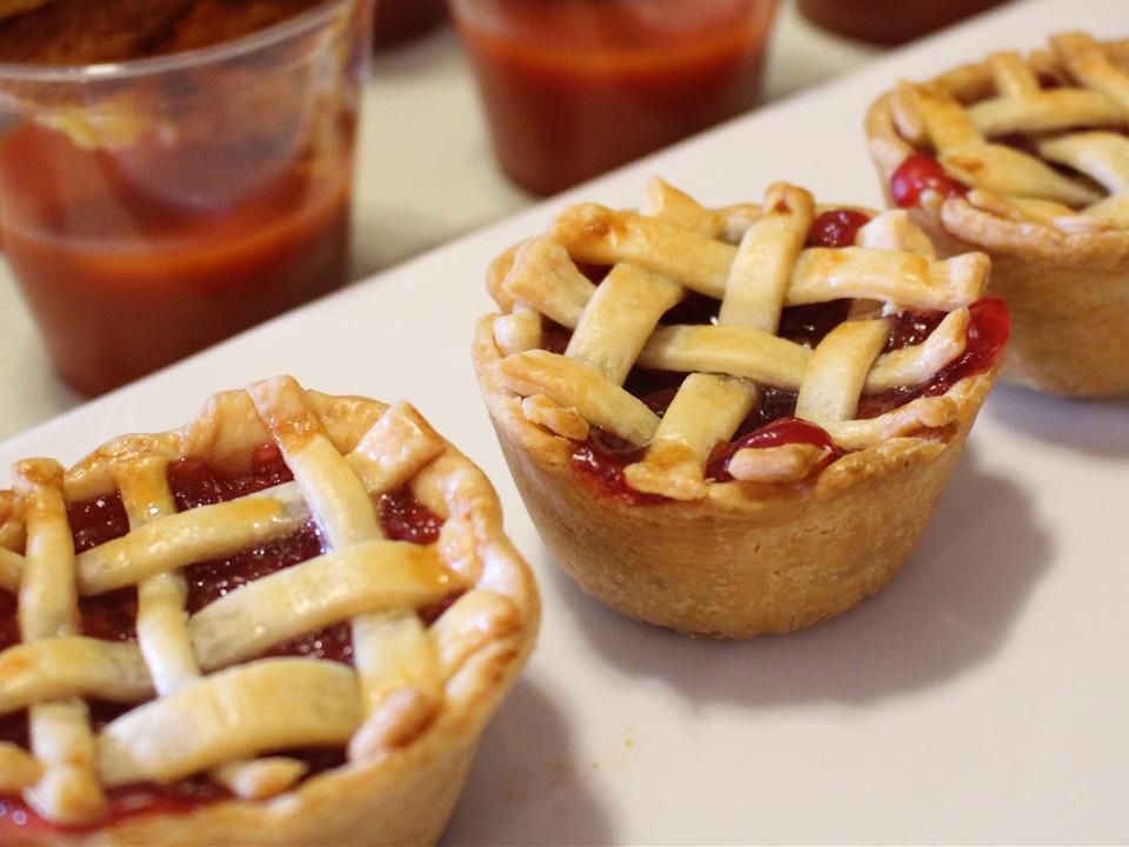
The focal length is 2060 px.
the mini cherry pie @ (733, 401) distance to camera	27.6 cm
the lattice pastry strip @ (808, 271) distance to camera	29.2 cm
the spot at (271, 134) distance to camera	34.1 cm
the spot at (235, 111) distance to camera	33.4 cm
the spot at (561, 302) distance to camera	28.5 cm
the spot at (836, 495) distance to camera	26.4 cm
